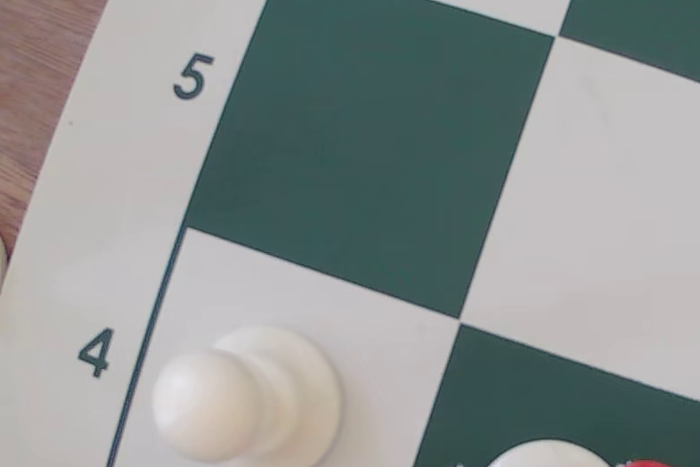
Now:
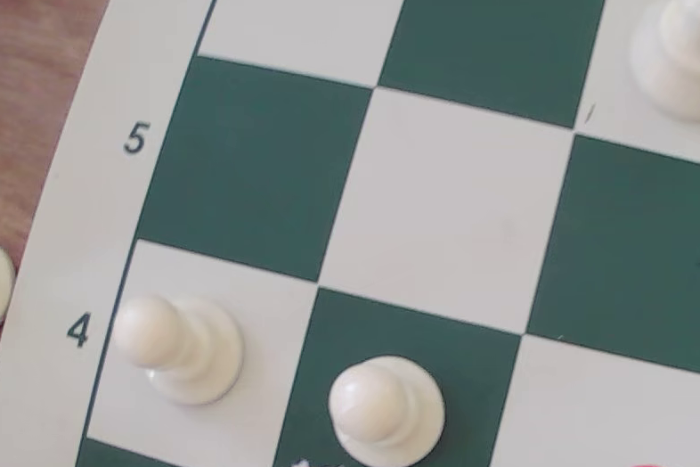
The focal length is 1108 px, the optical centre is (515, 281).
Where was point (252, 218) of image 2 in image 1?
[363, 213]
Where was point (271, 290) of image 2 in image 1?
[388, 323]
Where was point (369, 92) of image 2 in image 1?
[548, 41]
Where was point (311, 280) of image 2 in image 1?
[449, 313]
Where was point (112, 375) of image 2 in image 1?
[143, 426]
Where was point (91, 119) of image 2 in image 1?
[129, 44]
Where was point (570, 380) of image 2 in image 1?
out of view
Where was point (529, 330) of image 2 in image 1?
out of view
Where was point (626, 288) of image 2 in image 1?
out of view
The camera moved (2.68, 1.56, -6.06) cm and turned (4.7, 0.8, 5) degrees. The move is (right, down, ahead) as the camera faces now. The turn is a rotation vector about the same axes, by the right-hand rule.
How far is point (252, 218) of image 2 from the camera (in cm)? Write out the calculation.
Match in image 1: (363, 213)
Lens distortion: too large to triangulate
Estimated depth ≈ 19.3 cm
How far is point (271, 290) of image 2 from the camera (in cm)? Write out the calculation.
Match in image 1: (388, 323)
Lens distortion: small
With the camera's turn undone = (388, 323) rotated by (-4.7, -0.8, -5) degrees = (380, 426)
Parallax in y = 426 − 290 = 136 px
Pixels from centre = 426 − 281 = 145 px
Depth = (focal length × move down − pixels from centre × move ahead) / parallax = (1108 × 1.56 − 145 × (-6.06)) / 136 = (1728.48 − (-878.7)) / 136 = 2607.18 / 136 = 19.2 cm
